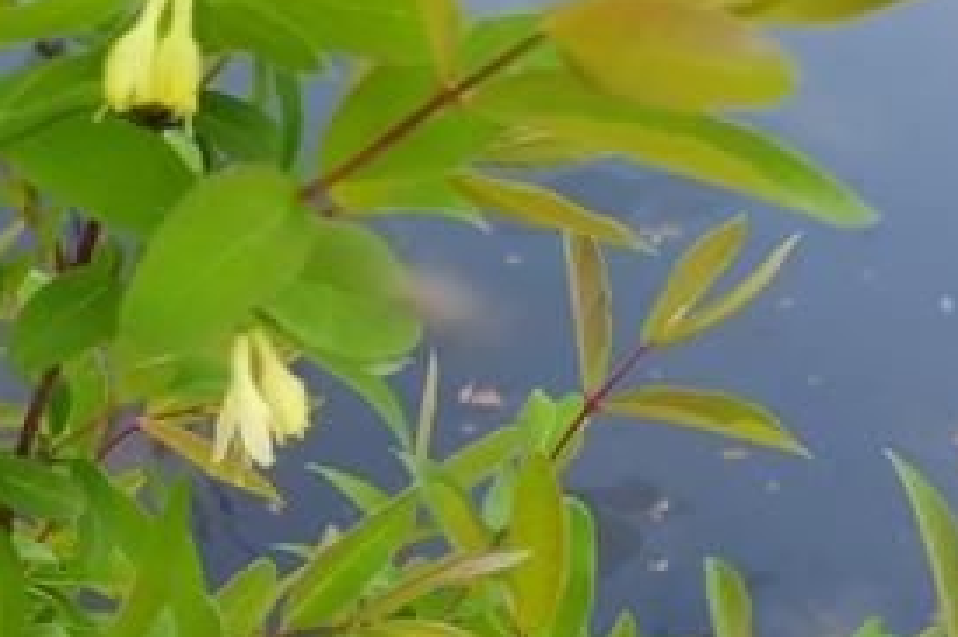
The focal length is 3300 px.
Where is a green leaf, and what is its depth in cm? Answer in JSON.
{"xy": [662, 145], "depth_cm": 41.2}
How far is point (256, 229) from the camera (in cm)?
41.6
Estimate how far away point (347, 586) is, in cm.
54.8
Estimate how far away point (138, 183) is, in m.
0.440
